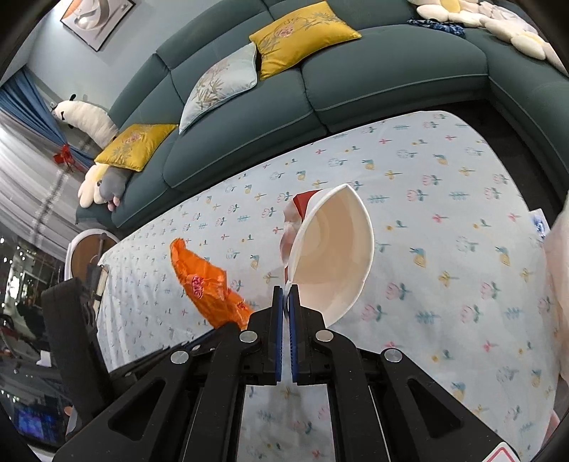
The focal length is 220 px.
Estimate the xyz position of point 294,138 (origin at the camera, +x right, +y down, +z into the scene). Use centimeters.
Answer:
(2.9, -35.0, 71.1)

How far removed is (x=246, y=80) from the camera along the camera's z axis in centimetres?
67.0

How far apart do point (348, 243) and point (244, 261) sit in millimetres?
177

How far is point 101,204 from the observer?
42.05 inches

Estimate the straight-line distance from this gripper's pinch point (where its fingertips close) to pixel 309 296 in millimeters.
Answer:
30

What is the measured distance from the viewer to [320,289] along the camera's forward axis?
155 mm

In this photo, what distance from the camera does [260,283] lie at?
26.4 centimetres

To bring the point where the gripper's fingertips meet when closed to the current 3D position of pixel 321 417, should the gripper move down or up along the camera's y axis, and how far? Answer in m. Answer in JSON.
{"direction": "down", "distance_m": 0.135}

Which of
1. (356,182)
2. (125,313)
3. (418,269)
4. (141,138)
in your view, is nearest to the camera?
(418,269)

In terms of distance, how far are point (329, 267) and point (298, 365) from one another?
0.10m

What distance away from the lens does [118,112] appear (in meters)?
1.11

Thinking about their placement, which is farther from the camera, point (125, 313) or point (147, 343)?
point (125, 313)

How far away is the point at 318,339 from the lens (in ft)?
0.25

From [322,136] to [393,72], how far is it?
1.179 feet

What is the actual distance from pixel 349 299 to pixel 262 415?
0.558 ft

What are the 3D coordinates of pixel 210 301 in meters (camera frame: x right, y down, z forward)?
(-0.057, 0.047, 0.155)

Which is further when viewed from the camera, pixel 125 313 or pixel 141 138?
pixel 141 138

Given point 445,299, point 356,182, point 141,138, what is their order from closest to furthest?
1. point 445,299
2. point 356,182
3. point 141,138

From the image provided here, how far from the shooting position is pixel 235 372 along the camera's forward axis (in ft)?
0.20

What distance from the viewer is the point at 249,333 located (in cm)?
8.1

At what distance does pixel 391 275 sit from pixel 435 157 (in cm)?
16.1

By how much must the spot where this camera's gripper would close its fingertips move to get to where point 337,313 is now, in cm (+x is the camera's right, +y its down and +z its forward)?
(3.5, 1.6, 1.7)

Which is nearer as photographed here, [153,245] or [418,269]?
[418,269]

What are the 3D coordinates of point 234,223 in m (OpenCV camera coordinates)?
(-0.081, -0.025, 0.338)

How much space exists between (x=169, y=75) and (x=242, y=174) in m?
1.25

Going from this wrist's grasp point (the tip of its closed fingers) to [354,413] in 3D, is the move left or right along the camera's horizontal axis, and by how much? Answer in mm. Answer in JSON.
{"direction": "right", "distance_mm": 17}

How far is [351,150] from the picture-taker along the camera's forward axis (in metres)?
0.28
